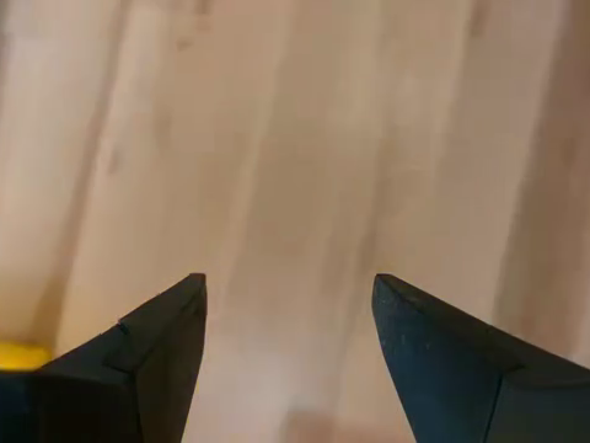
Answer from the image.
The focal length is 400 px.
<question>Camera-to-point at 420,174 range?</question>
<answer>21.4 cm</answer>
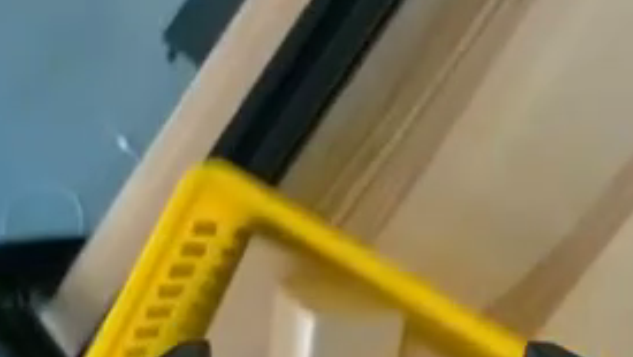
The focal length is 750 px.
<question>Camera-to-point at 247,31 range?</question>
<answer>25.5 cm</answer>
